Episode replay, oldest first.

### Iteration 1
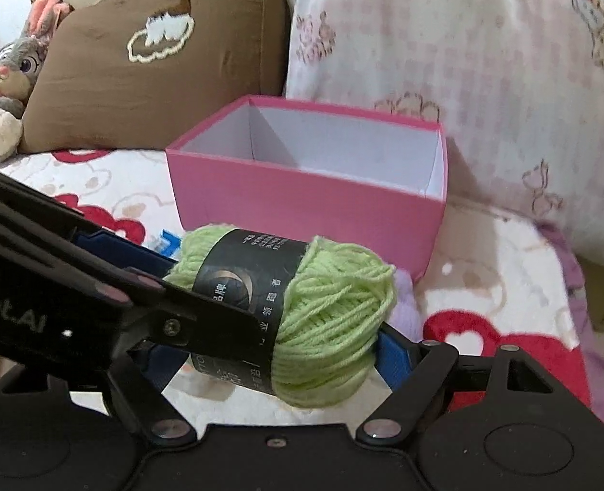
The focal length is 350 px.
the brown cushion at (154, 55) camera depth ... 50cm
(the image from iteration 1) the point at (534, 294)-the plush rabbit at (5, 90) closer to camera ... the point at (534, 294)

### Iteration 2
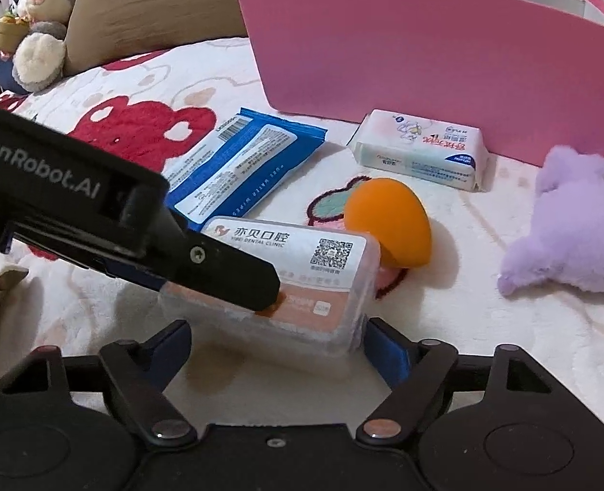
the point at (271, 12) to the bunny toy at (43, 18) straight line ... 66cm
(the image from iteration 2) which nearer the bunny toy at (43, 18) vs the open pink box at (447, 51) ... the open pink box
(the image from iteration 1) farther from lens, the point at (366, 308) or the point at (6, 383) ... the point at (366, 308)
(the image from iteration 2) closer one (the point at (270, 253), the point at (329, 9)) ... the point at (270, 253)
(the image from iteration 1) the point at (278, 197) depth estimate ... 33cm
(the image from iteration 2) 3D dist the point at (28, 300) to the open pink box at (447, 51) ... 30cm
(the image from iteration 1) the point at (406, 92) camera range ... 42cm
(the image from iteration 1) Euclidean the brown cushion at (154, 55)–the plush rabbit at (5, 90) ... 45cm
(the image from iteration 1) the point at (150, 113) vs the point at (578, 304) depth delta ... 23cm
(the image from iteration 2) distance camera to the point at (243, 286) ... 12cm
